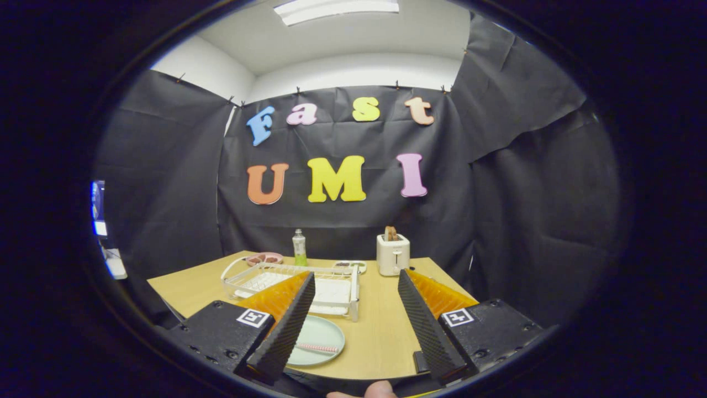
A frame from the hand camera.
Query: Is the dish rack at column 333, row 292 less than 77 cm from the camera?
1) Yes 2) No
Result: 1)
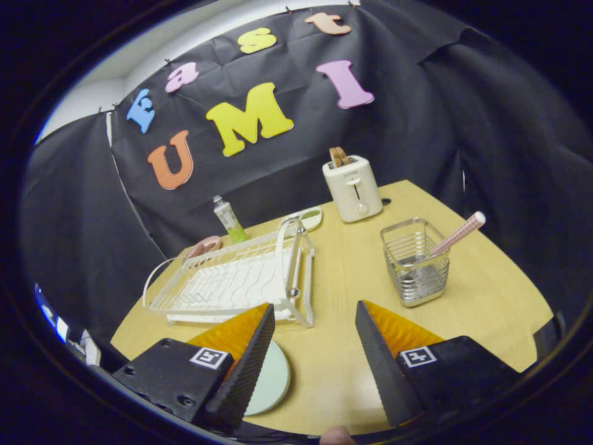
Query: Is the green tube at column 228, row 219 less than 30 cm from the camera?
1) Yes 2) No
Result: 2)
